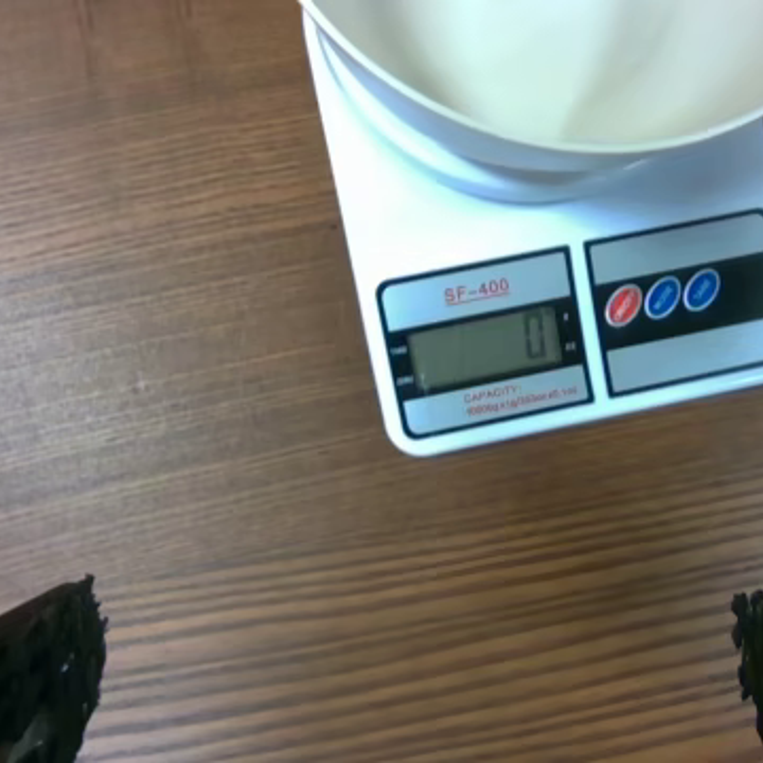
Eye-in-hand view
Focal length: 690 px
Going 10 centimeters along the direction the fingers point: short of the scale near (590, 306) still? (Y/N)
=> Y
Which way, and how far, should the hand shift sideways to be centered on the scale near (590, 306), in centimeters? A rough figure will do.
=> About 5 centimeters right.
